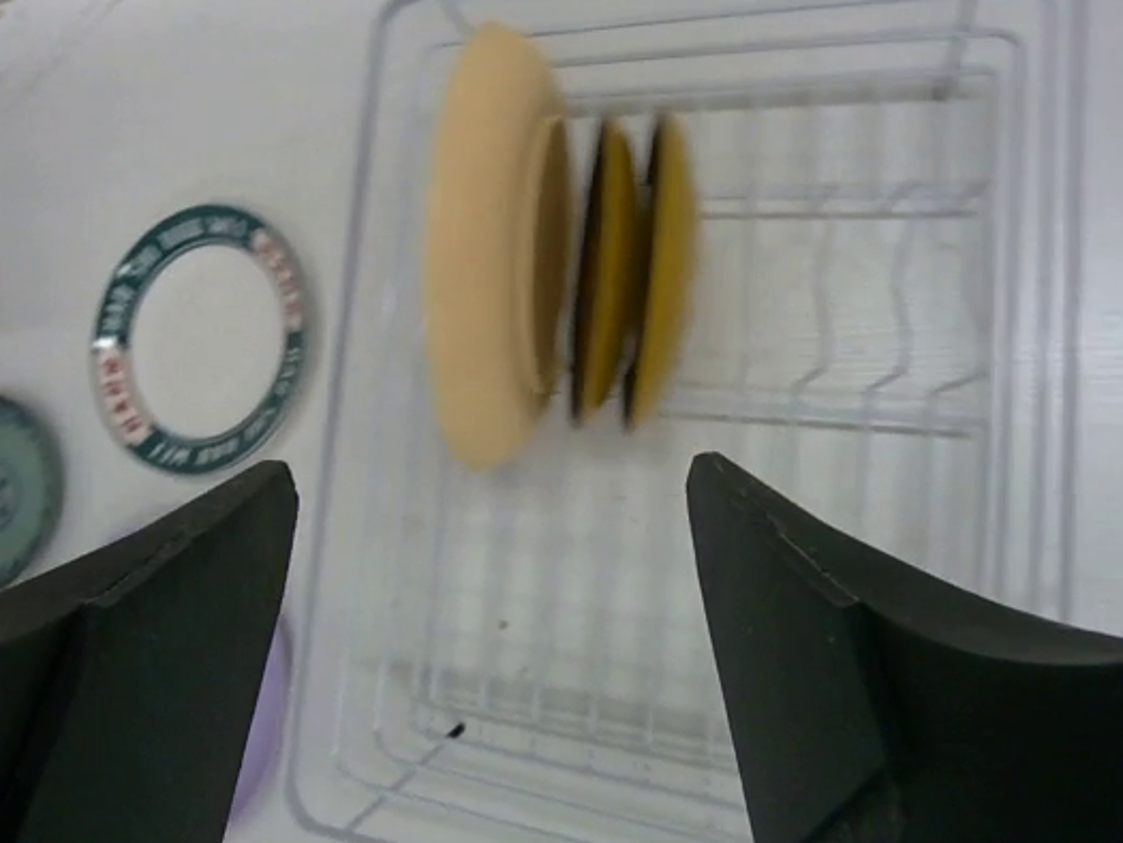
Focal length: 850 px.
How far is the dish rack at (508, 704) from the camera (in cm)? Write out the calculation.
Real size ≈ 40.0 cm
Edge pixels: (332, 381), (1072, 398)
Apparent size = √((1072 − 332)² + (398 − 381)²) = 740 px
Depth = focal length × real size / apparent size = 850 × 40.0 / 740 = 45.9 cm
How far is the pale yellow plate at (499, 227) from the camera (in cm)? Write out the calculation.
Real size ≈ 17.0 cm
Edge pixels: (483, 468), (512, 30)
Apparent size = √((512 − 483)² + (468 − 30)²) = 439 px
Depth = focal length × real size / apparent size = 850 × 17.0 / 439 = 32.9 cm
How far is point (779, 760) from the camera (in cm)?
10.0
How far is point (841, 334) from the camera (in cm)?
42.8
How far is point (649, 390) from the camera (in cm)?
34.0
